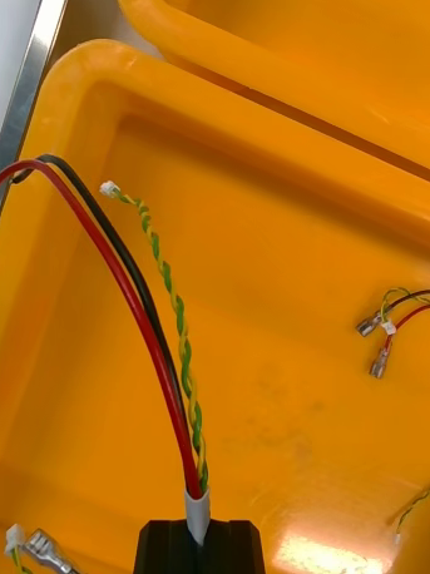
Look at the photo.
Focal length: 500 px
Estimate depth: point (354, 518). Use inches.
12.1 in.
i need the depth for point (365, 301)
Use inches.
10.9 in.
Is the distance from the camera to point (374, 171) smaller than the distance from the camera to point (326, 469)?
Yes.
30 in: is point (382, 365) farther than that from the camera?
No.
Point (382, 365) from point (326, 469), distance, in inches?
2.9 in.
